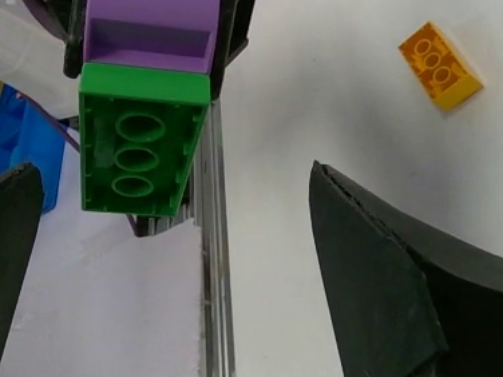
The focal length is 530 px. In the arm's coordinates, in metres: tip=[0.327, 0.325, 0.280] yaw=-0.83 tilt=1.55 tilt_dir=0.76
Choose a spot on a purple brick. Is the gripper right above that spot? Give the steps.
Purple brick: pixel (151, 18)
Spot straight below the gripper: (176, 171)
Offset right in the picture ≈ 0.029 m (measured in the arm's xy plane; from this camera angle, the point appears left of the landing spot)
Offset up in the picture ≈ 0.015 m
Picture right, in the arm's axes = (cos(yaw), sin(yaw)) = (cos(-0.83), sin(-0.83)) = (0.675, -0.738)
Picture up, in the arm's axes = (-sin(yaw), cos(yaw)) = (0.738, 0.675)
Move = offset right × picture right + offset up × picture up = 0.029 × (0.675, -0.738) + 0.015 × (0.738, 0.675) = (0.031, -0.011) m
New position = tip + move = (0.327, 0.325) + (0.031, -0.011) = (0.358, 0.314) m
Distance to move = √(0.031² + (-0.011)²) = 0.033 m
Lined up (within 0.02 m)? 0.033 ≥ 0.02, so no
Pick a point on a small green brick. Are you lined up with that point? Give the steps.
Small green brick: pixel (142, 115)
Spot straight below the gripper: (176, 171)
Offset right in the picture ≈ 0.008 m (measured in the arm's xy plane; from this camera angle, the point appears left of the landing spot)
Offset up in the picture ≈ 0.005 m
Picture right, in the arm's axes = (cos(yaw), sin(yaw)) = (cos(-0.83), sin(-0.83)) = (0.675, -0.738)
Picture up, in the arm's axes = (-sin(yaw), cos(yaw)) = (0.738, 0.675)
Move = offset right × picture right + offset up × picture up = 0.008 × (0.675, -0.738) + 0.005 × (0.738, 0.675) = (0.009, -0.003) m
New position = tip + move = (0.327, 0.325) + (0.009, -0.003) = (0.336, 0.322) m
Distance to move = √(0.009² + (-0.003)²) = 0.009 m
Lined up (within 0.02 m)? 0.009 < 0.02, so yes
